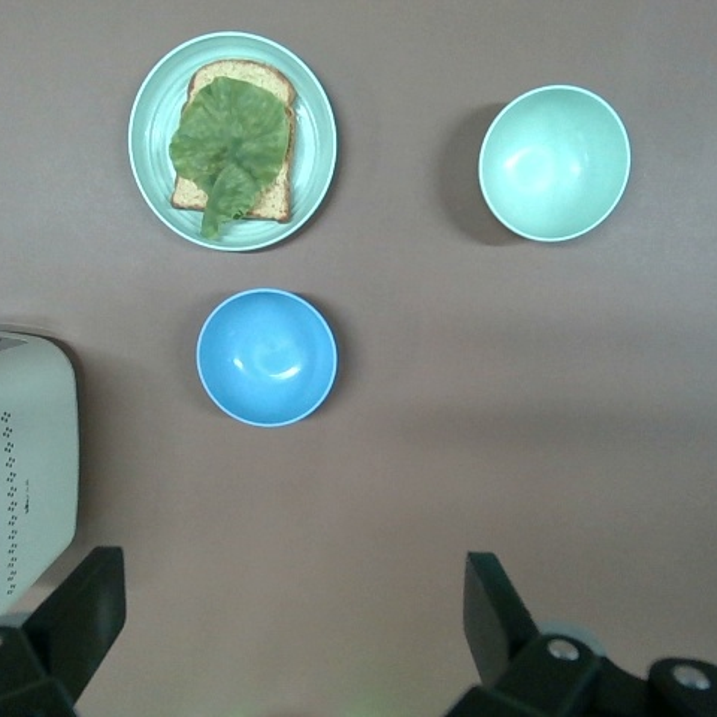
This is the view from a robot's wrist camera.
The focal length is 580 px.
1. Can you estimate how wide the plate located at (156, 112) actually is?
20.0 centimetres.
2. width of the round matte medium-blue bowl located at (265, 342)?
13.7 centimetres.
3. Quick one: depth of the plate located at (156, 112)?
55.6 centimetres.
